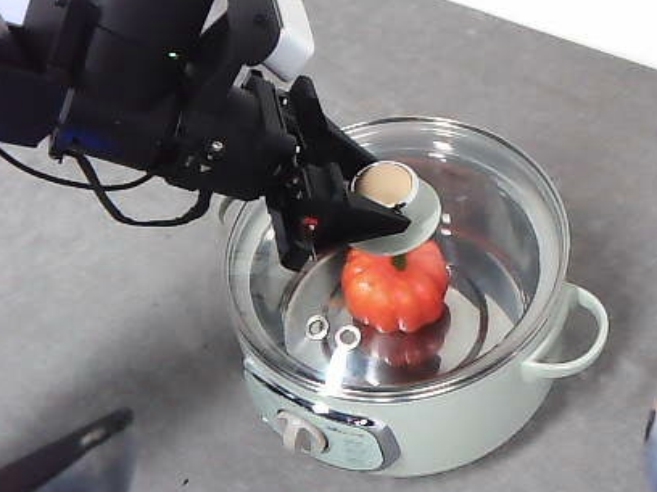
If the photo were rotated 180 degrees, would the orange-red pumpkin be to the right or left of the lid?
right
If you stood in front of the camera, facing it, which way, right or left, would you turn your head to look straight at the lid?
left
